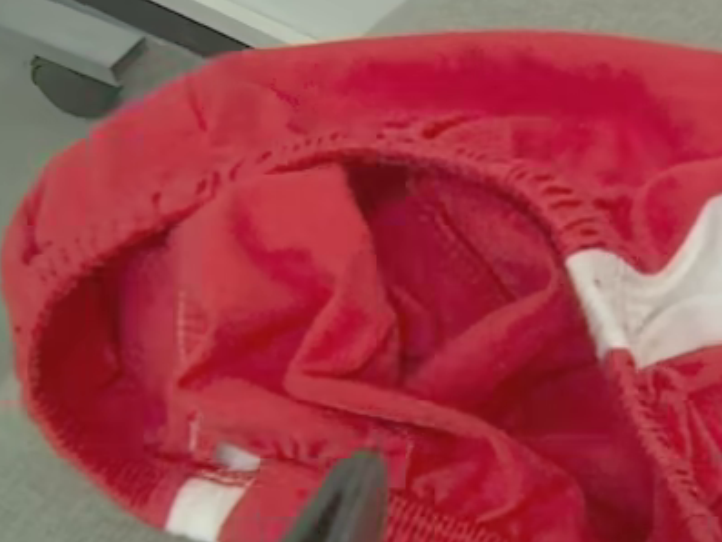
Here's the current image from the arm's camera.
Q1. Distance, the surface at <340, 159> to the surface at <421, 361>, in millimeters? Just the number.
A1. 45

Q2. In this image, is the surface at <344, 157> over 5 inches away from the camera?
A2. yes

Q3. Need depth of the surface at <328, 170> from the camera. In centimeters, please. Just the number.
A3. 20

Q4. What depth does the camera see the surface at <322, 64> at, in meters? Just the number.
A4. 0.22

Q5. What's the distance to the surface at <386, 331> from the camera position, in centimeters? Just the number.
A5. 18

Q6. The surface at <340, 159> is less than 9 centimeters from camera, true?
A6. no

